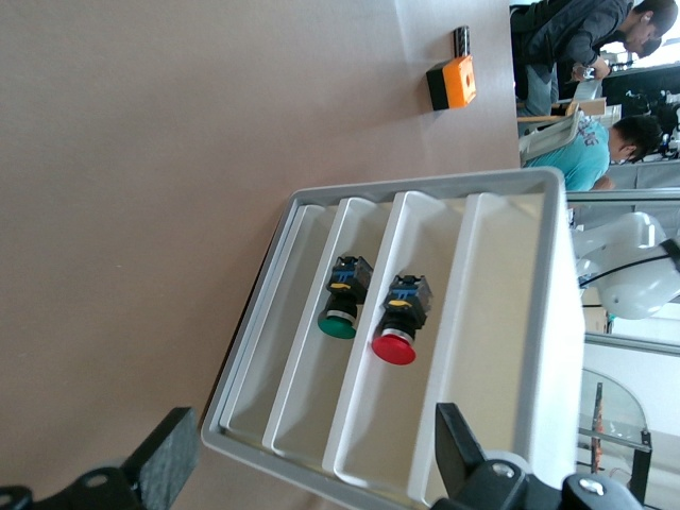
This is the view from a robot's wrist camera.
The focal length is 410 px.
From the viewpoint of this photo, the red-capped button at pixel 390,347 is 34.7 cm away.
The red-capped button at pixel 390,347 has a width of 3.5 cm.
